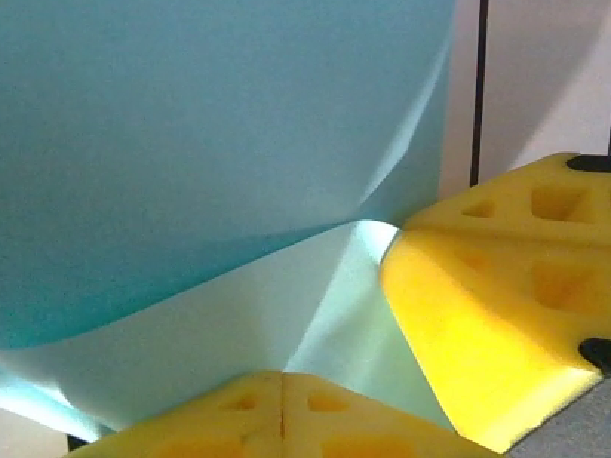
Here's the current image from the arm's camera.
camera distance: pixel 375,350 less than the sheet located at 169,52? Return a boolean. false
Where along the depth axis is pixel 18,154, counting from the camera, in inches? 2.4
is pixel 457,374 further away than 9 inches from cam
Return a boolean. false
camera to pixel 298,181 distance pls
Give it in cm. 9.5
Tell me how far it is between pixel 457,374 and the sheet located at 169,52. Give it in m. 0.073
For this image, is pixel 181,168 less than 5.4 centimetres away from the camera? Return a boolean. false
